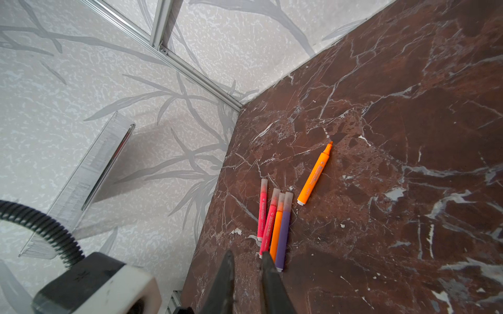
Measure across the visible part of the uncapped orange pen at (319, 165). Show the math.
Real span ~ 12.3 cm
Edge pixels: (299, 204), (332, 141)
Span in the image = sqrt((332 - 299)**2 + (204 - 141)**2) = 71 px
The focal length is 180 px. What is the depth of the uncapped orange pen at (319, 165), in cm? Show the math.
Depth = focal length * real span / span in the image = 180 * 12.3 / 71 = 31.2 cm
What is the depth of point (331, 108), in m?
0.37
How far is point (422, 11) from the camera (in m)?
0.29
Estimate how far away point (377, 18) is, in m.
0.36
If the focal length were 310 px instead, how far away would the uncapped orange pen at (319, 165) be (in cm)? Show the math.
Depth = focal length * real span / span in the image = 310 * 12.3 / 71 = 53.7 cm
